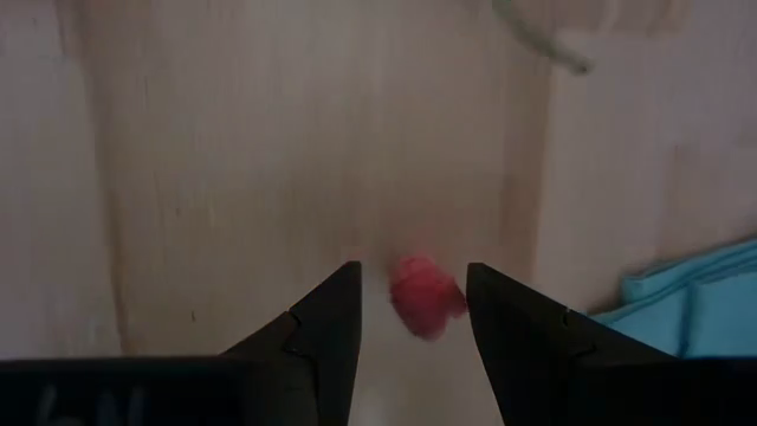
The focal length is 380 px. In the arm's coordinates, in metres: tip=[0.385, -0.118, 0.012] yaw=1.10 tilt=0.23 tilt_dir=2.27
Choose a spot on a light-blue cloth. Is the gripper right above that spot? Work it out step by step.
Light-blue cloth: pixel (698, 314)
Spot straight below the gripper: (407, 267)
Offset right in the picture ≈ 0.100 m
Offset up in the picture ≈ -0.018 m
Picture right, in the arm's axes = (cos(yaw), sin(yaw)) = (cos(1.10), sin(1.10)) = (0.454, 0.891)
Picture up, in the arm's axes = (-sin(yaw), cos(yaw)) = (-0.891, 0.454)
Move = offset right * picture right + offset up * picture up = 0.100 * (0.454, 0.891) + (-0.018) * (-0.891, 0.454) = (0.061, 0.081) m
Goal = tip + move = (0.385, -0.118) + (0.061, 0.081) = (0.446, -0.037) m
Length of the move = sqrt(0.061^2 + 0.081^2) = 0.101 m
Lined up (within 0.02 m)? 0.101 >= 0.02, so no
